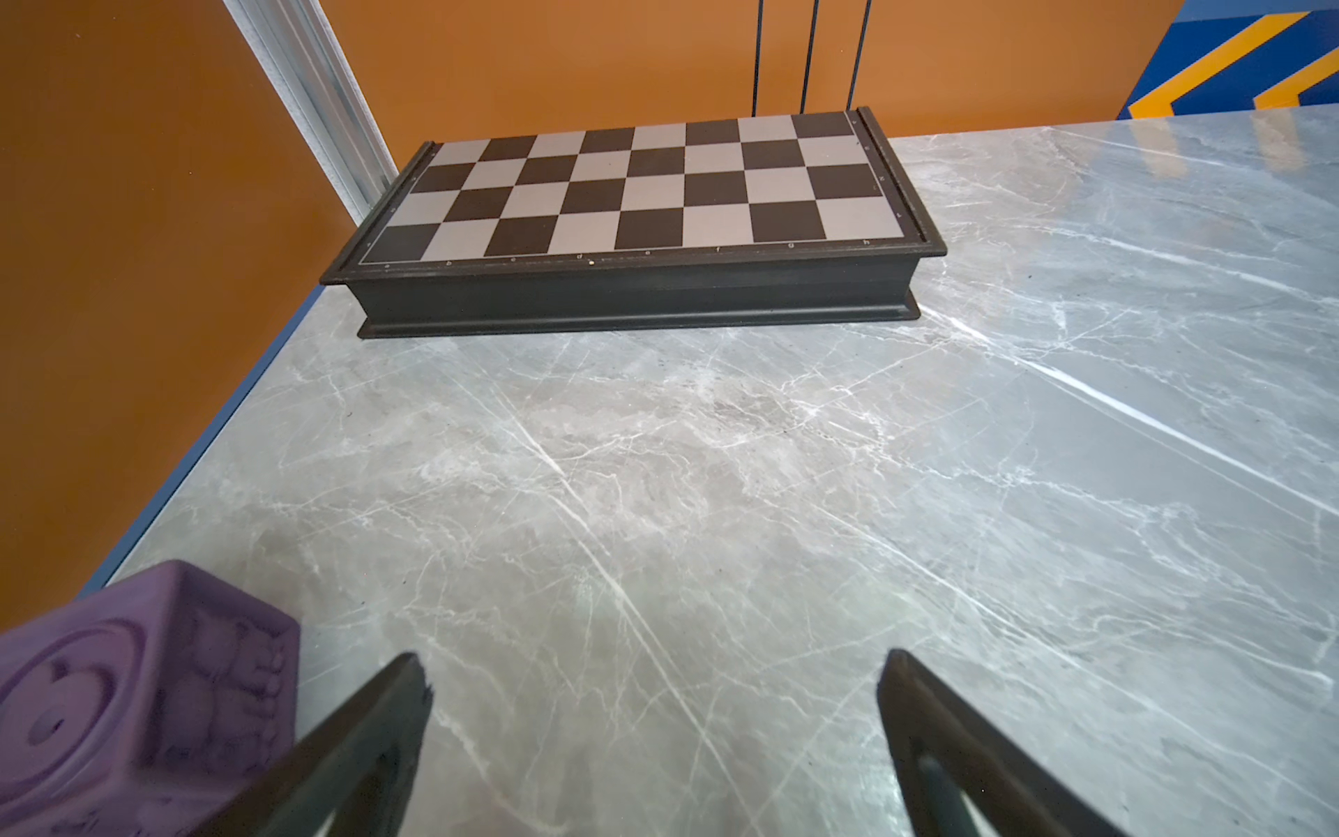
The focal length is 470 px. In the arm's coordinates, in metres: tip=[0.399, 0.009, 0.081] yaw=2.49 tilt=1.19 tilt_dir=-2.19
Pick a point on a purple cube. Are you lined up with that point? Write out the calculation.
Purple cube: pixel (150, 678)
Going straight down, the gripper lands at: (670, 737)
Gap right in the image ≈ -0.130 m
Gap up in the image ≈ 0.006 m
Image right, in the arm's axes = (cos(yaw), sin(yaw)) = (cos(2.49), sin(2.49)) = (-0.795, 0.606)
Image up, in the arm's axes = (-sin(yaw), cos(yaw)) = (-0.606, -0.795)
Move = gap right × image right + gap up × image up = -0.130 × (-0.795, 0.606) + 0.006 × (-0.606, -0.795) = (0.100, -0.084) m
Goal = tip + move = (0.399, 0.009) + (0.100, -0.084) = (0.499, -0.075) m
Length of the move = √(0.100² + (-0.084)²) = 0.131 m
Lined up (within 0.02 m)? 0.131 ≥ 0.02, so no
